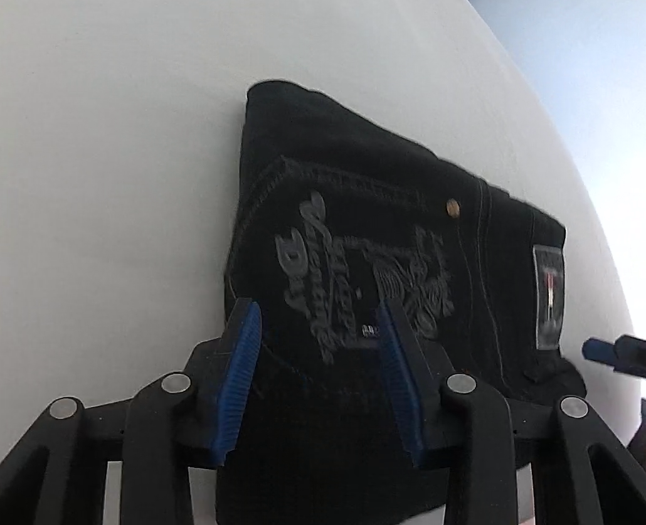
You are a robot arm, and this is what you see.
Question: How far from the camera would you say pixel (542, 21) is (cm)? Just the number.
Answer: 154.1

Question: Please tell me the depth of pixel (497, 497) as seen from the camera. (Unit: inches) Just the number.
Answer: 2.1

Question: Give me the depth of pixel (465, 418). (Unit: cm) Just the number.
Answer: 7.4

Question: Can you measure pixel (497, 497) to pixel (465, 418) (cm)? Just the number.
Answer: 2.2

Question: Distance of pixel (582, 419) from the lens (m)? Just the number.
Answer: 0.067

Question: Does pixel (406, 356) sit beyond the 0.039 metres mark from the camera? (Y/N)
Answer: Y.

